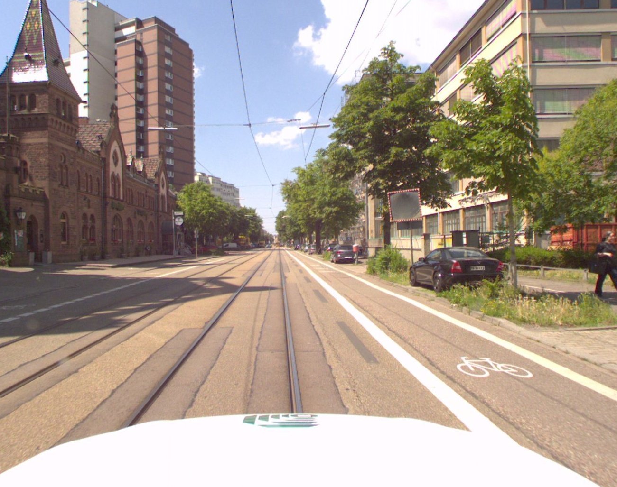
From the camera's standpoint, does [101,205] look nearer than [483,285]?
No

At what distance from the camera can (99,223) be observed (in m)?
37.2

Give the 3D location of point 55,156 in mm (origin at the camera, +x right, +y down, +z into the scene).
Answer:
(-17052, -5734, 29495)

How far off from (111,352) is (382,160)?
16177 mm

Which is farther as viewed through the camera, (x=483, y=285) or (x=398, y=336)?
(x=483, y=285)

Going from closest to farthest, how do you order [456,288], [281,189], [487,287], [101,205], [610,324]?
[610,324]
[487,287]
[456,288]
[101,205]
[281,189]

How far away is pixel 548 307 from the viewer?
9.51m

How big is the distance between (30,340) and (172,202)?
58.2 meters

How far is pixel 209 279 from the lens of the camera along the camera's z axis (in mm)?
19388

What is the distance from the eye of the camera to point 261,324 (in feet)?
28.2

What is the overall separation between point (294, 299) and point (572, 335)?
655 cm

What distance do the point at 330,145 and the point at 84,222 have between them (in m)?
21.4

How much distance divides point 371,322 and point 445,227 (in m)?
45.9

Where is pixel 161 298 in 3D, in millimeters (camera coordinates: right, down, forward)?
(-4115, 1517, 12471)

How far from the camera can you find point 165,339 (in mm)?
7288

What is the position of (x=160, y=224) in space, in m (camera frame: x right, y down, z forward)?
(-18.38, -2.36, 55.19)

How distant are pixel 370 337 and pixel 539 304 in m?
4.28

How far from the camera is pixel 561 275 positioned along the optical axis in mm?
17289

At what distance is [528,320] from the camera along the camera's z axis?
892 cm

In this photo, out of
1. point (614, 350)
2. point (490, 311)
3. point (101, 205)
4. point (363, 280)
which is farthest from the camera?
point (101, 205)

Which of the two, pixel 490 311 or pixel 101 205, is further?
pixel 101 205

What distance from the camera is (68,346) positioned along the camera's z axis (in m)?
6.65

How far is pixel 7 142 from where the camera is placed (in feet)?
82.5
